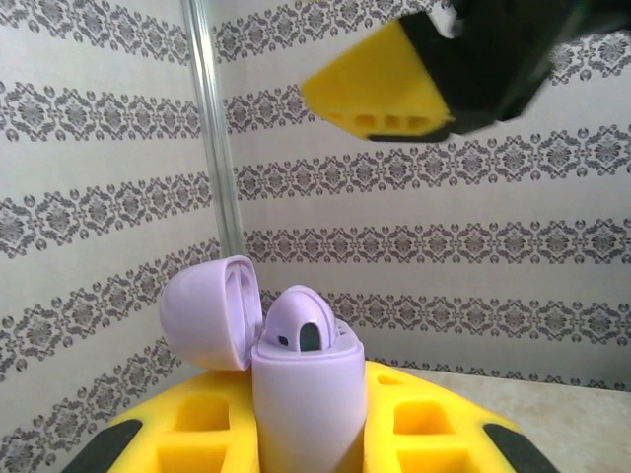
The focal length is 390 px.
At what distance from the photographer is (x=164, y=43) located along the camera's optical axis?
0.680 meters

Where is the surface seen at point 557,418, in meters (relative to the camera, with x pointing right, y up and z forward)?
(0.332, -0.238, 0.511)

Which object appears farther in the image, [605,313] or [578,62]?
[605,313]

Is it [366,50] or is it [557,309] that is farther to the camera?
[557,309]

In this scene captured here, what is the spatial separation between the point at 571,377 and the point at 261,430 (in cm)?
74.7

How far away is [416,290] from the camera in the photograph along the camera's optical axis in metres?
0.705

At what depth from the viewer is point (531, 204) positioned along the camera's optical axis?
0.597 metres

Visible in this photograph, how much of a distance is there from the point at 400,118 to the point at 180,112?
637 millimetres

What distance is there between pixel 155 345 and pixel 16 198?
0.311m

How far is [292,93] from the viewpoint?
0.707 m

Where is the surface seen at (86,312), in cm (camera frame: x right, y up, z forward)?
(-31.2, -10.2, 53.8)

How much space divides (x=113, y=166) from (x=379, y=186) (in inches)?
17.02

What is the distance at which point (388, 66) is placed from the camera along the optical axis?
6.79 inches

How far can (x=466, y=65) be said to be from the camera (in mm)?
171

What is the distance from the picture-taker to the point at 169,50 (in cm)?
69.0

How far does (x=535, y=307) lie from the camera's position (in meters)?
0.630

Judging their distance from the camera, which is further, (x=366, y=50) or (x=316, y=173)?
(x=316, y=173)

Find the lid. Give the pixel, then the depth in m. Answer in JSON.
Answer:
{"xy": [202, 315], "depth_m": 0.068}
